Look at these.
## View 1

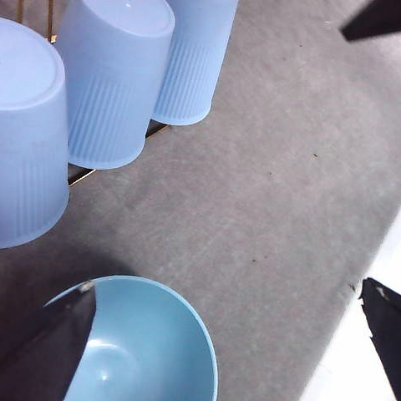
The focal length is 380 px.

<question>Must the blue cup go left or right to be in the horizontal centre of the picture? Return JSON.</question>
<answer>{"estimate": "right"}</answer>
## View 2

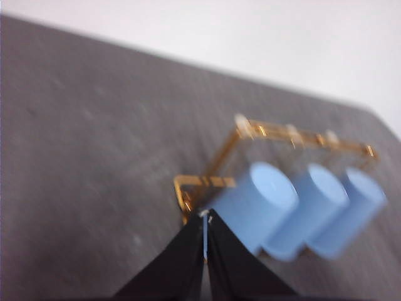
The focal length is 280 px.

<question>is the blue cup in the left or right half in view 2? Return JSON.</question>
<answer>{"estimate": "right"}</answer>
